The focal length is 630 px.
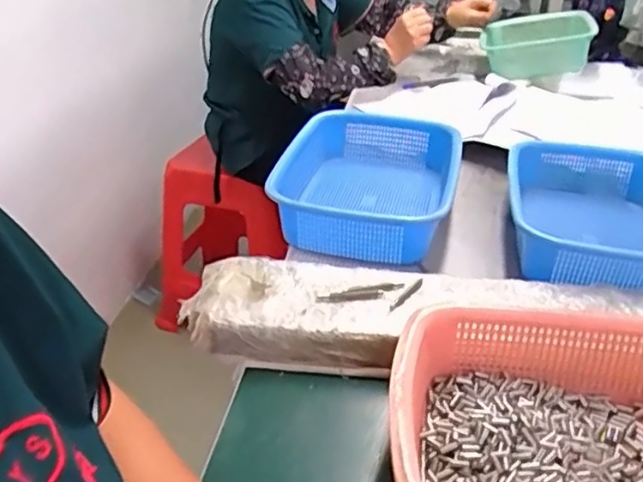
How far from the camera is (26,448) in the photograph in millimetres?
235

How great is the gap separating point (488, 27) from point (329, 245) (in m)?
0.936

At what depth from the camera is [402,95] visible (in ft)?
3.982

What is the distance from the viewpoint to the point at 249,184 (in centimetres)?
143.1

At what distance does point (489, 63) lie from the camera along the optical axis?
1.302 m

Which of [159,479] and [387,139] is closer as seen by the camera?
[159,479]

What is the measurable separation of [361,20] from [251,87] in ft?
1.113

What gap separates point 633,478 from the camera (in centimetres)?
44.7

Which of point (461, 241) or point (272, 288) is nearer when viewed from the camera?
point (272, 288)

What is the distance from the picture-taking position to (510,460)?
426 mm

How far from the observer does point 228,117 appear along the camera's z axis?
139.6 centimetres

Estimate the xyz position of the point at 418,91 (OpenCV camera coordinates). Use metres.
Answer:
(0.187, -0.287, 1.212)

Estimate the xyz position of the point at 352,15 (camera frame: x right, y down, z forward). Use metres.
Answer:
(0.073, -0.528, 1.482)

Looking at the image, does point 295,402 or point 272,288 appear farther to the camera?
point 272,288

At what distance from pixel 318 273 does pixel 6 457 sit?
39.7cm

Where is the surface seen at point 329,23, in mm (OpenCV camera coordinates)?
(17, -464, 1348)

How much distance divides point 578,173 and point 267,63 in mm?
629

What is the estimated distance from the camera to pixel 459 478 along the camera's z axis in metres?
0.423

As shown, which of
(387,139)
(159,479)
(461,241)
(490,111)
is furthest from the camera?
(490,111)

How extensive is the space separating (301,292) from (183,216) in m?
1.056

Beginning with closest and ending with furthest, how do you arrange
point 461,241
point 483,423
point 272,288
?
point 483,423, point 272,288, point 461,241

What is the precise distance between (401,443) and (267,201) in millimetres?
1066

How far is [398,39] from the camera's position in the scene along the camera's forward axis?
1229 mm
